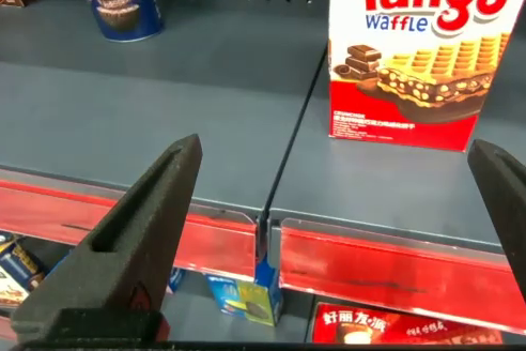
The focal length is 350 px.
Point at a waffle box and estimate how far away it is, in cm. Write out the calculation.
Position in the image: (415, 57)
Opposite edges: (328, 58), (501, 58)
Size in pixels = 501 - 328 = 173 px
Real size ~ 10.1 cm
Depth = focal length * real size / size in pixels = 350 * 10.1 / 173 = 20.4 cm
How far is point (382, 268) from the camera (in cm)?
20.1
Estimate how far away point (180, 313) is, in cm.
57.5
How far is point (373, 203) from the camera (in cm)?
22.0
